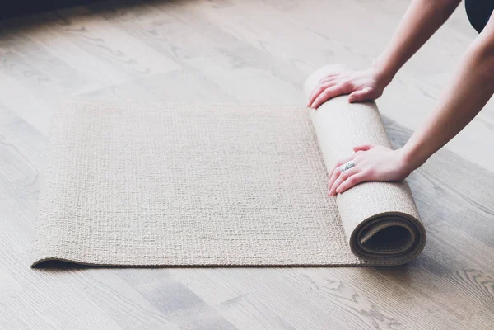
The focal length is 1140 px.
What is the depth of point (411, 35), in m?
2.366
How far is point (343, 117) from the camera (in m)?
2.294
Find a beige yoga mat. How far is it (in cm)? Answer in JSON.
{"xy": [216, 189], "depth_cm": 221.1}
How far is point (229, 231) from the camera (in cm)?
210.6
